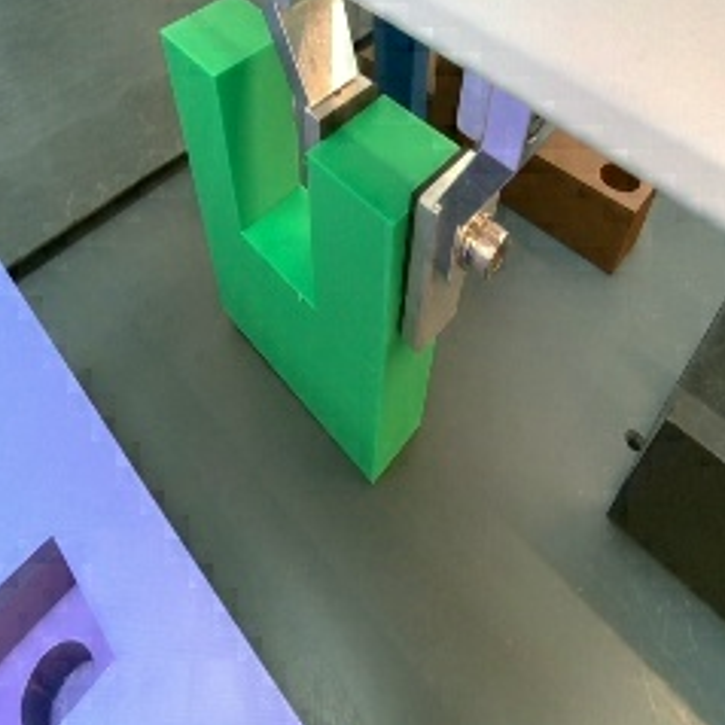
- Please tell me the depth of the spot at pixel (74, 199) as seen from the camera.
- Roughly 260 millimetres from the viewpoint.
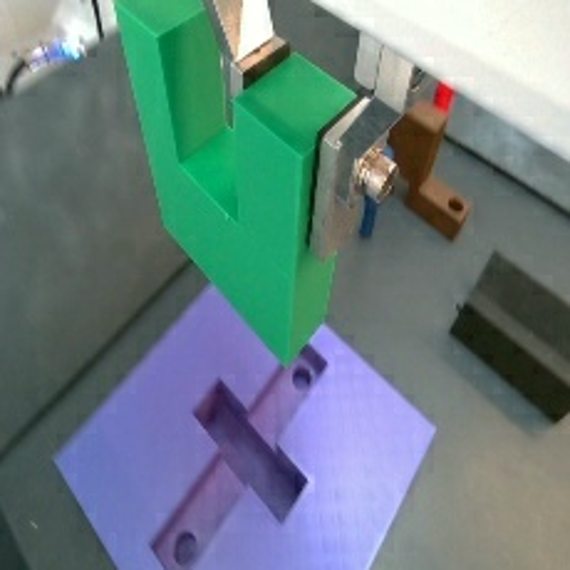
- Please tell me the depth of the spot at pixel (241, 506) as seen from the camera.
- Roughly 305 millimetres from the viewpoint.
